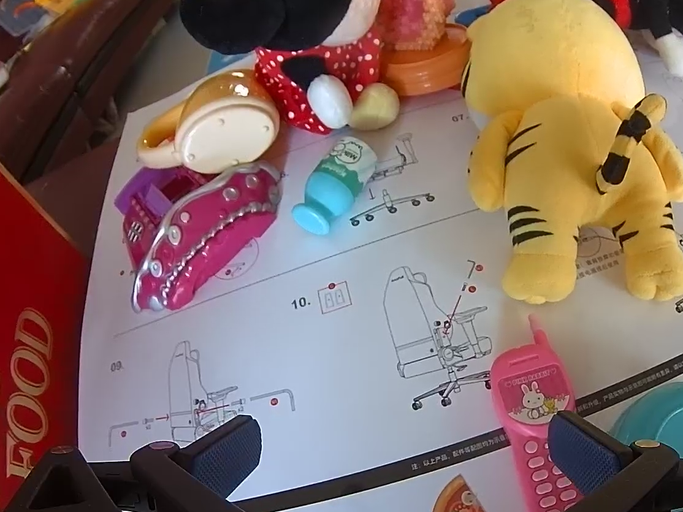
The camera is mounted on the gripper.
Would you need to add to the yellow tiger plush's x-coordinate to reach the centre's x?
No.
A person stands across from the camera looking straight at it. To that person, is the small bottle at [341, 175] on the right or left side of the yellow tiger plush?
Right.
